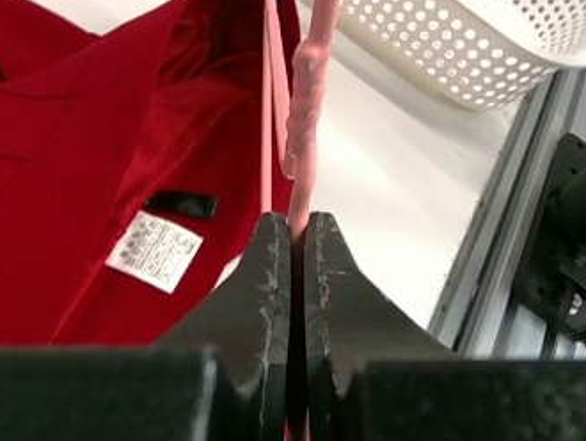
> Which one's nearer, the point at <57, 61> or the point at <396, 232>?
The point at <57, 61>.
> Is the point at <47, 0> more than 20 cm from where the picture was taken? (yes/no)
Yes.
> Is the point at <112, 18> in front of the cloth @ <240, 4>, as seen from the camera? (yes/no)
No.
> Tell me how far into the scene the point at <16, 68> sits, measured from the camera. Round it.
About 36 cm.
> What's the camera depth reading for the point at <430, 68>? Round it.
About 51 cm.
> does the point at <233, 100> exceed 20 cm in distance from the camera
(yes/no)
Yes.
